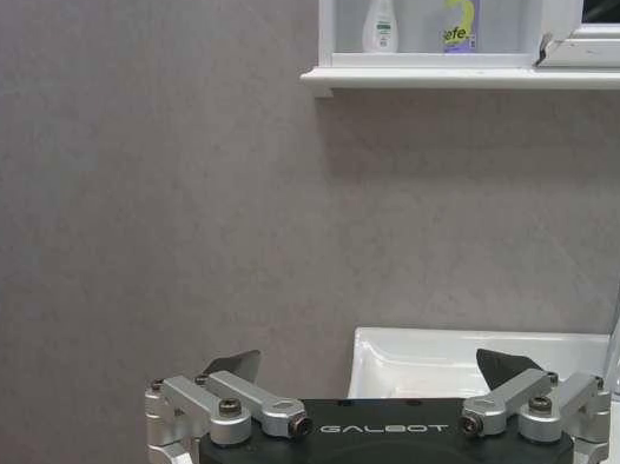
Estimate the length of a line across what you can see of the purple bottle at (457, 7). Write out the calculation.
Physical size ~ 4.2 cm
Opposite edges: (446, 7), (479, 9)
Apparent size = sqrt((479 - 446)**2 + (9 - 7)**2) = 33 px
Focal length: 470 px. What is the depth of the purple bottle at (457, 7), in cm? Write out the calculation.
Depth = focal length * physical size / apparent size = 470 * 4.2 / 33 = 59.8 cm
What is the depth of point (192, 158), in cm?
74.4
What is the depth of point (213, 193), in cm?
75.4
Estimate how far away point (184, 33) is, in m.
0.71
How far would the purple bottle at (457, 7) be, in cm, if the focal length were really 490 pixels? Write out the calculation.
Depth = focal length * physical size / apparent size = 490 * 4.2 / 33 = 62.4 cm
